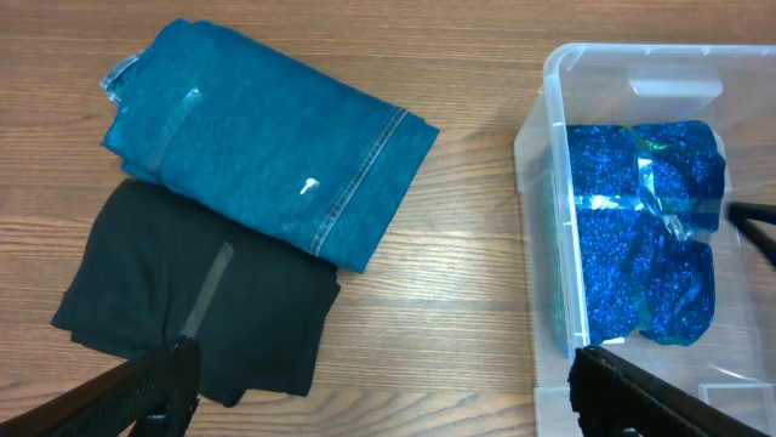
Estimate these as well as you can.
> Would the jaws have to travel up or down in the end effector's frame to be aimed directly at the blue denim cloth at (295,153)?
Down
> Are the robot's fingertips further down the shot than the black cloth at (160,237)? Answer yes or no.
Yes
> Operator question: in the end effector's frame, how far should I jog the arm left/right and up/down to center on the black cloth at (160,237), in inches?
8.6 inches to the left, 4.2 inches down
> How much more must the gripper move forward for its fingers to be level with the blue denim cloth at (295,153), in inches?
Around 11.9 inches
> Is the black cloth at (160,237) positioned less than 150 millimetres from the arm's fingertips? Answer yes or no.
No
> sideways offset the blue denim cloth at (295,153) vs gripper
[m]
0.092 metres to the left
